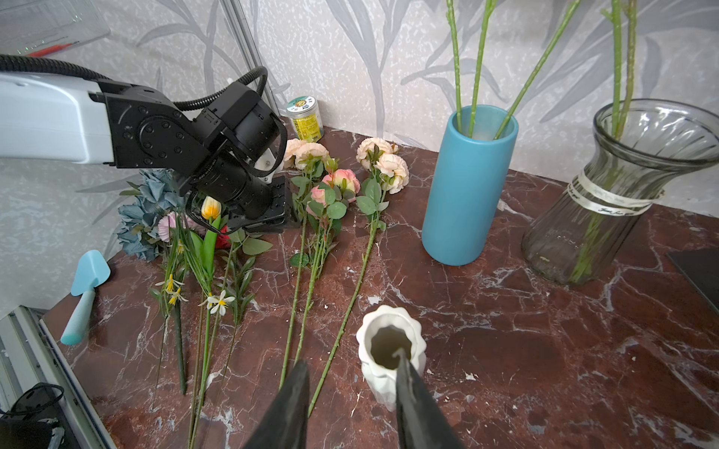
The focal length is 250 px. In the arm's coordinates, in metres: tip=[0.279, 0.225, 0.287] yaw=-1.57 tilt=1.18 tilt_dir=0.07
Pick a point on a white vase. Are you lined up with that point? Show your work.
White vase: pixel (376, 379)
Spot straight below the gripper: (390, 432)
Offset right in the image ≈ -0.002 m
Offset up in the image ≈ 0.022 m
Image right, in the arm's axes = (cos(yaw), sin(yaw)) = (cos(-1.57), sin(-1.57)) = (0.001, -1.000)
Image up, in the arm's axes = (-sin(yaw), cos(yaw)) = (1.000, 0.001)
Move = offset right × image right + offset up × image up = -0.002 × (0.001, -1.000) + 0.022 × (1.000, 0.001) = (0.022, 0.002) m
Target = tip + move = (0.279, 0.225) + (0.022, 0.002) = (0.301, 0.227) m
Distance to move = √(0.022² + 0.002²) = 0.022 m
Lined up (within 0.02 m)? 0.022 ≥ 0.02, so no
